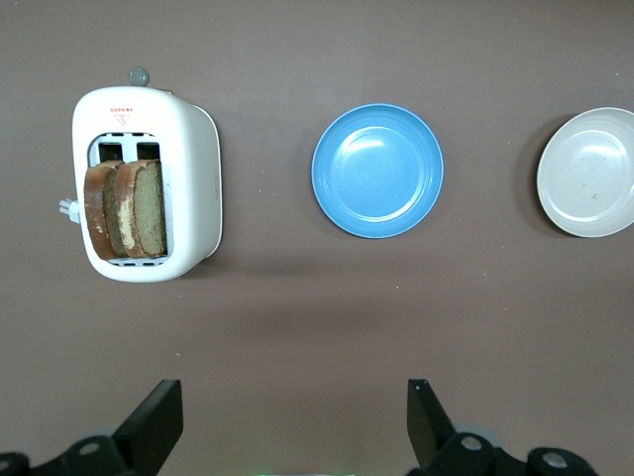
(1) Sweeping sideways from the photo's centre, which direction gets you to the white toaster before you hit the edge, left or right?
Solution: left
(2) Gripper yanks the white toaster sideways, camera view: which way does it go, right or left?
Solution: right
